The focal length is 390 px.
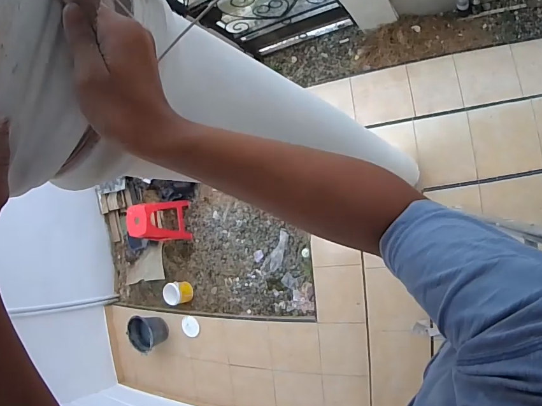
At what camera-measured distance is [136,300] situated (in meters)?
3.786

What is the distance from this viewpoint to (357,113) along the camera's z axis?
258.4 cm

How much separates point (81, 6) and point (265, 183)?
0.606 ft

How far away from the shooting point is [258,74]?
608 millimetres

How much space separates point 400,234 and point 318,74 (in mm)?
2750

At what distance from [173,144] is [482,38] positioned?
8.897 ft

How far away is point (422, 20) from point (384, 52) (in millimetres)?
370

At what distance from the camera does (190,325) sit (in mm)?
3315

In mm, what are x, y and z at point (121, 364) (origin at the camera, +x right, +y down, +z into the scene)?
(-1556, 1736, 3662)

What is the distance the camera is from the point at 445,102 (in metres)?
2.248

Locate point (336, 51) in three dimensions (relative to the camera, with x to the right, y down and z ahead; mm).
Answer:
(499, -1135, 2766)

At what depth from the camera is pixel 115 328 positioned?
3.853m

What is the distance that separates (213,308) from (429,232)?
3331mm

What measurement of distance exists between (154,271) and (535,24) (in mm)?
3876

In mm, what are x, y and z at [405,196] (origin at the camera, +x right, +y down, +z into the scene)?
(118, -4, 331)

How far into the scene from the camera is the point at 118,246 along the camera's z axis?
156.70 inches

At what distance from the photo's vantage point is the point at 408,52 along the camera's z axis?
2452 mm

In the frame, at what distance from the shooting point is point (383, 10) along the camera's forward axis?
2225 mm
